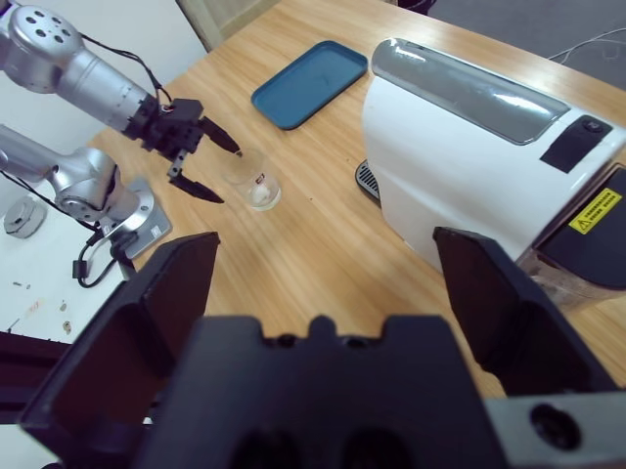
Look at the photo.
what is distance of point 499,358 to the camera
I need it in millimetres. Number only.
82
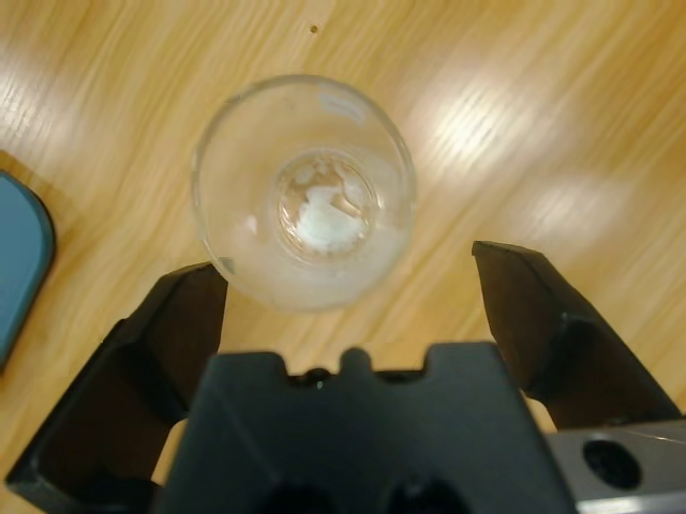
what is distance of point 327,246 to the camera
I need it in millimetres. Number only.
184
